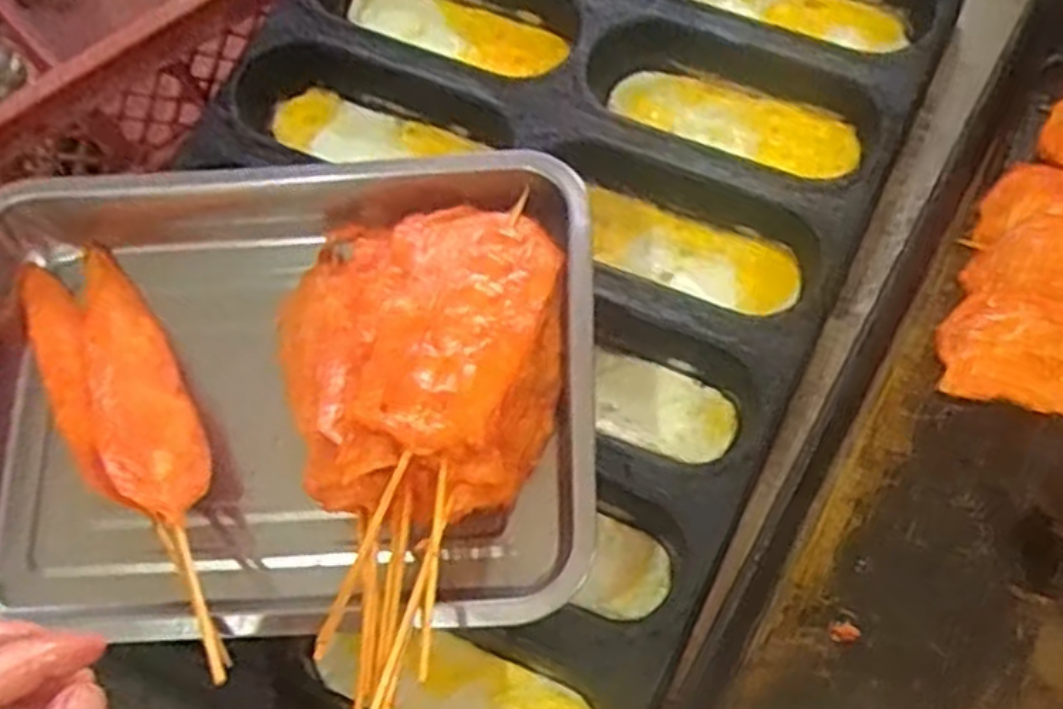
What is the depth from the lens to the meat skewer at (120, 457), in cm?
49.2
